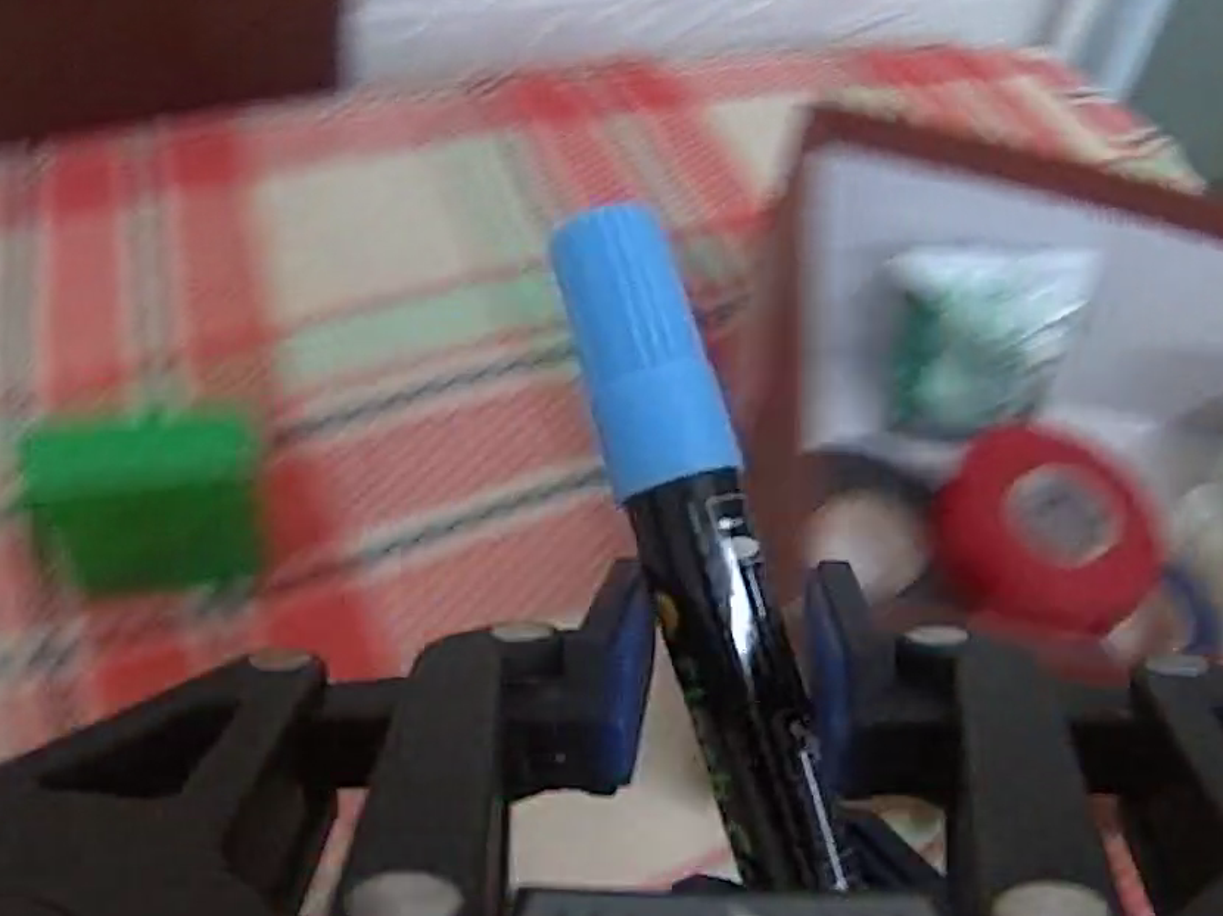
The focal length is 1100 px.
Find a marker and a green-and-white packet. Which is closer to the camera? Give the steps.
Marker: at (719, 517), depth ≈ 13.4 cm
Green-and-white packet: at (977, 326), depth ≈ 33.7 cm
Compare the depths: 13.4 < 33.7
Closer to the camera: marker
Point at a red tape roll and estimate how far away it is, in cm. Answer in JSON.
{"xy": [1051, 532], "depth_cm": 30.4}
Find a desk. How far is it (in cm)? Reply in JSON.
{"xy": [19, 679], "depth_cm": 23.1}
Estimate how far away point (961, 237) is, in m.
0.345
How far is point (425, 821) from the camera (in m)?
0.068
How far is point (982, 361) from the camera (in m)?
0.341
